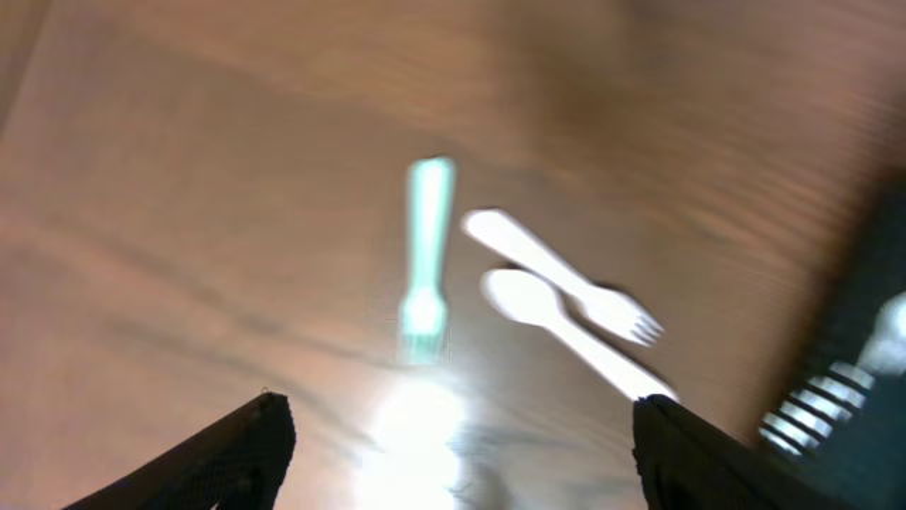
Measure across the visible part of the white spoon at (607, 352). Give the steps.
Actual size ≈ 17.2 cm
Endpoints: (486, 273), (677, 399)
Size in the image = √((677 − 486)² + (399 − 273)²) = 229 px
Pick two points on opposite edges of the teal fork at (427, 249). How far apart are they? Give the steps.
Actual size ≈ 16.3 cm
Endpoints: (421, 364), (432, 159)
Size in the image = √((432 − 421)² + (364 − 159)²) = 205 px
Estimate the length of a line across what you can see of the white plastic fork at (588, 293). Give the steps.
Actual size ≈ 17.3 cm
Endpoints: (468, 212), (655, 339)
Size in the image = √((655 − 468)² + (339 − 212)²) = 226 px
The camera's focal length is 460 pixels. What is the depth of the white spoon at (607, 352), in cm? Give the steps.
Depth = focal length × actual size / size in the image = 460 × 17.2 / 229 = 34.6 cm
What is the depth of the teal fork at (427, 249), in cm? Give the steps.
Depth = focal length × actual size / size in the image = 460 × 16.3 / 205 = 36.6 cm
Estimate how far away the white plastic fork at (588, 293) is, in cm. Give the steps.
Depth = focal length × actual size / size in the image = 460 × 17.3 / 226 = 35.2 cm
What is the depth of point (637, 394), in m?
0.348
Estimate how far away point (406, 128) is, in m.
0.371
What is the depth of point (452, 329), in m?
0.365
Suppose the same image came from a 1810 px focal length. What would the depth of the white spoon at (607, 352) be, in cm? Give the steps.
Depth = focal length × actual size / size in the image = 1810 × 17.2 / 229 = 135.9 cm
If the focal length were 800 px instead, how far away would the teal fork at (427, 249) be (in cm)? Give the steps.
Depth = focal length × actual size / size in the image = 800 × 16.3 / 205 = 63.6 cm
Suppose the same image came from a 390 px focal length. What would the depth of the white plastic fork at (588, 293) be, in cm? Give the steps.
Depth = focal length × actual size / size in the image = 390 × 17.3 / 226 = 29.9 cm
